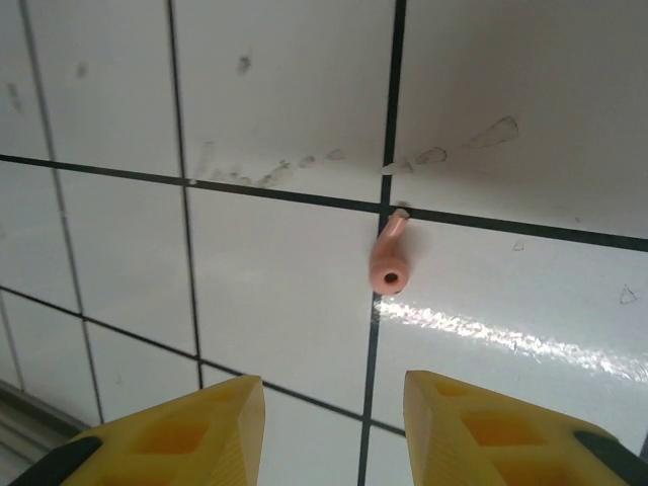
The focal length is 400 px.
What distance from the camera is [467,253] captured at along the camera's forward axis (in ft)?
0.468

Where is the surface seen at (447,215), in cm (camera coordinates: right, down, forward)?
(4.4, -1.1, 14.2)

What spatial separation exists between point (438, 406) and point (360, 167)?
0.099 m

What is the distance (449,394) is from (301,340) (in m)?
0.118

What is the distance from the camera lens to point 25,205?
25.5 centimetres

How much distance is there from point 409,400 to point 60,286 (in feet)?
0.868

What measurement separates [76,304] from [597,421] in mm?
289

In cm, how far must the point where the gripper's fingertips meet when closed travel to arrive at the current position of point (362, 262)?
7.6

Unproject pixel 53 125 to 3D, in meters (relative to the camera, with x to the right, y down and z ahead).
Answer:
(-0.151, -0.068, 0.221)

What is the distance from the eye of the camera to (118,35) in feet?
0.601

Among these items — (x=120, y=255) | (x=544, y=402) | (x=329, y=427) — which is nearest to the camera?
(x=544, y=402)

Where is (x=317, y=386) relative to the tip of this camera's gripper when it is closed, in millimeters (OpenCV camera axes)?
(-5, 32, 99)

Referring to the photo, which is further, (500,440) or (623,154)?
(623,154)

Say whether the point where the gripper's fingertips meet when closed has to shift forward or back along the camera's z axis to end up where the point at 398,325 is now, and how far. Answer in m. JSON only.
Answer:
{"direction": "forward", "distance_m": 0.070}

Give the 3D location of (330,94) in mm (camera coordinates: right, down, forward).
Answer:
(3, -57, 148)

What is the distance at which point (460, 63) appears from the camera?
0.415 ft

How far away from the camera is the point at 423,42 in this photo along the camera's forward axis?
129 mm

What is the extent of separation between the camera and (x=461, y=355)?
0.155m

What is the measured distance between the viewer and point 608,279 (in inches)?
4.95

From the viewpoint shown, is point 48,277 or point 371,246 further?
point 48,277

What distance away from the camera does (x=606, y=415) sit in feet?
0.452

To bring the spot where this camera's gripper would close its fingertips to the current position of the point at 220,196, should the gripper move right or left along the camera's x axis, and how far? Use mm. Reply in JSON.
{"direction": "left", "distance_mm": 50}

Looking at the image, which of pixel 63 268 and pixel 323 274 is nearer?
pixel 323 274

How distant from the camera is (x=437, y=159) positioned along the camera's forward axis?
138 mm

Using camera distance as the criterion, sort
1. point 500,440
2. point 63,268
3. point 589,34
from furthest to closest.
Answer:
point 63,268
point 589,34
point 500,440

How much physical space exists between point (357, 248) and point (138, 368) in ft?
0.583

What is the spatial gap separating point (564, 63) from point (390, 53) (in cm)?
5.3
